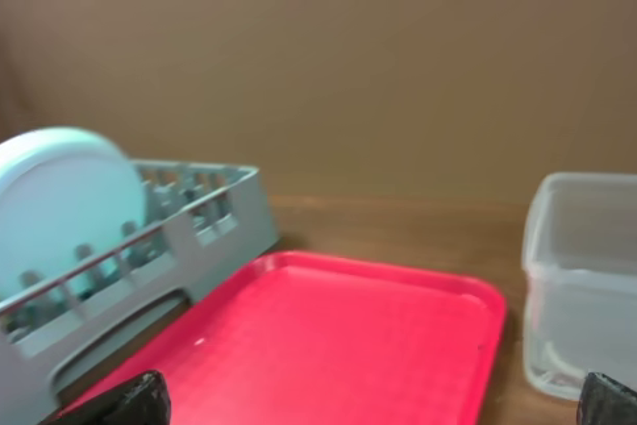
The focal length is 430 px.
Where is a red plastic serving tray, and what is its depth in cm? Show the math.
Position in the image: (338, 344)
Opposite edges: (125, 361), (492, 361)
Size in the image = 492 - 125 = 367 px
True size ≈ 31.8 cm
Distance from the camera = focal length * true size / size in the image = 430 * 31.8 / 367 = 37.3 cm
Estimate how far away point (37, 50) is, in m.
0.827
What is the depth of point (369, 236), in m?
0.574
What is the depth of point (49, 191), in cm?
37.9
